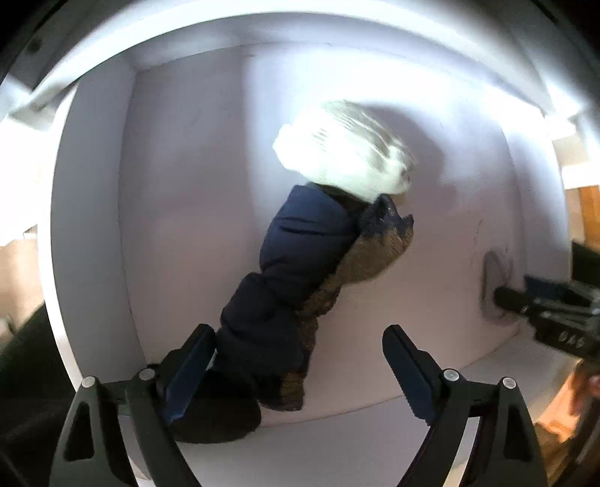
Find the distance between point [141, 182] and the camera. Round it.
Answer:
I'd say 15cm.
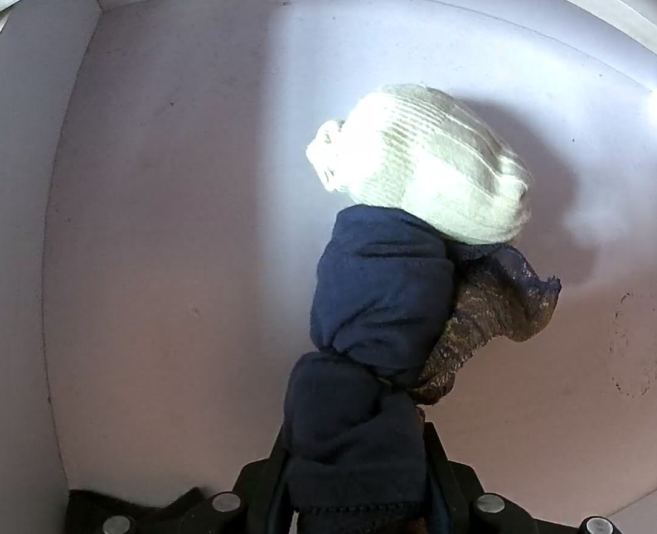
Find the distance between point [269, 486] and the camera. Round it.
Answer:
I'd say 7cm.
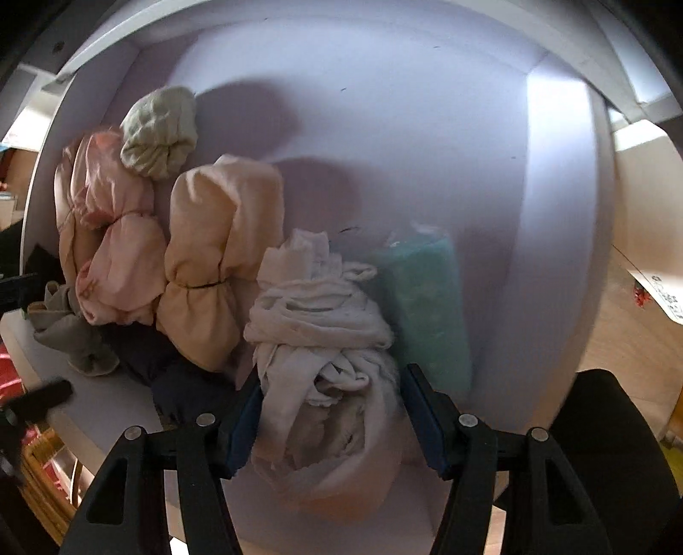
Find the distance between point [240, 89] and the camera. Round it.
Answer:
I'd say 14cm.
